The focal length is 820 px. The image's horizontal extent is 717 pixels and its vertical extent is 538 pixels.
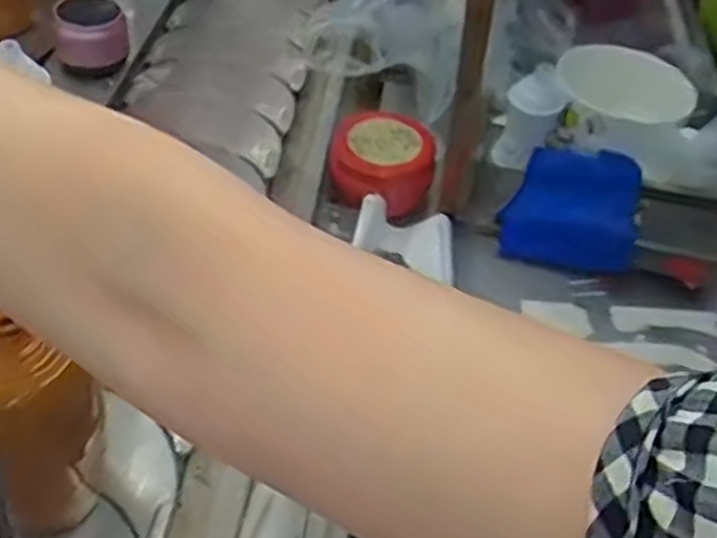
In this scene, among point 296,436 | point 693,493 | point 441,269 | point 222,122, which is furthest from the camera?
point 222,122

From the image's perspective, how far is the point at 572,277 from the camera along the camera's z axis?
81.6 centimetres

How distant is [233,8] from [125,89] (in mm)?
230

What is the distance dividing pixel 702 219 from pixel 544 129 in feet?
0.61

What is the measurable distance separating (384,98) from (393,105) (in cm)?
1.6

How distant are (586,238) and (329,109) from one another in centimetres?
30.4

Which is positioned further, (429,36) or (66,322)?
(429,36)

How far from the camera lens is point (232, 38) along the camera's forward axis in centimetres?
99.1

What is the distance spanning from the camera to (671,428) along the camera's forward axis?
7.01 inches

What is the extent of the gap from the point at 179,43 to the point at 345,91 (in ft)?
0.67

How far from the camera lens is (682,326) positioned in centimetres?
79.5

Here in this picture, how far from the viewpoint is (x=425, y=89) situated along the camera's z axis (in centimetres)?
92.9

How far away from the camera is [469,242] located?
0.83 meters

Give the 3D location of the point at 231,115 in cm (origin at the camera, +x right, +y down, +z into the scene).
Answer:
(-13.9, -16.7, 88.5)

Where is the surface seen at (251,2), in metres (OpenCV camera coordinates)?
(-0.141, -0.351, 1.067)

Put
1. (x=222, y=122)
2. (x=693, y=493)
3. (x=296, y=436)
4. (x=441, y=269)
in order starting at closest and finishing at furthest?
1. (x=693, y=493)
2. (x=296, y=436)
3. (x=441, y=269)
4. (x=222, y=122)

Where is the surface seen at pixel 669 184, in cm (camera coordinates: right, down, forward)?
(31.8, -8.7, 85.8)

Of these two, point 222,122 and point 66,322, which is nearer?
point 66,322

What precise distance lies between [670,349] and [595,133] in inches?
9.14

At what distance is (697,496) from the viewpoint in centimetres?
16.4

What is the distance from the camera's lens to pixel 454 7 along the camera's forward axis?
3.157 ft

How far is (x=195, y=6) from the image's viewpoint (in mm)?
1009

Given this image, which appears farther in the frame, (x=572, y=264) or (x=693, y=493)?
(x=572, y=264)
